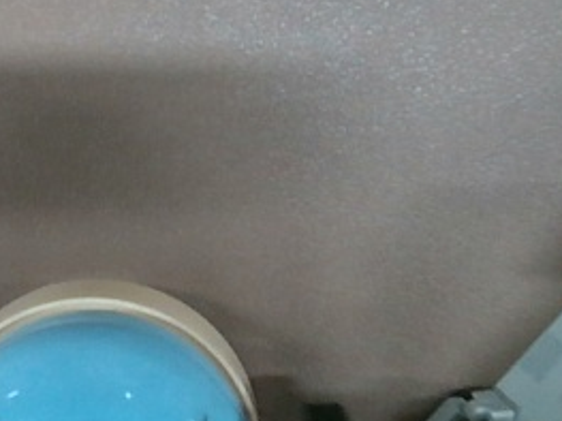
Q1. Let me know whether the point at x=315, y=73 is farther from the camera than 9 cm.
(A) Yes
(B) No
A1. A

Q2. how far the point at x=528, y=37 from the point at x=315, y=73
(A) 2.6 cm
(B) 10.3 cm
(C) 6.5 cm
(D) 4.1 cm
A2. D

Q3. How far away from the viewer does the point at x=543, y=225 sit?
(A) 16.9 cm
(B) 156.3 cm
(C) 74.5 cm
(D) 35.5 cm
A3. A

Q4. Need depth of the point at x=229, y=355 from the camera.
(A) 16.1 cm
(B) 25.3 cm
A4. A

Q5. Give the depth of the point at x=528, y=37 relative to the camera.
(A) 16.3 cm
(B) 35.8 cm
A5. A

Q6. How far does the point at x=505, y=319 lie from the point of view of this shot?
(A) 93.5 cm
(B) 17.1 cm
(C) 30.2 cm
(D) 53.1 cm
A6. B

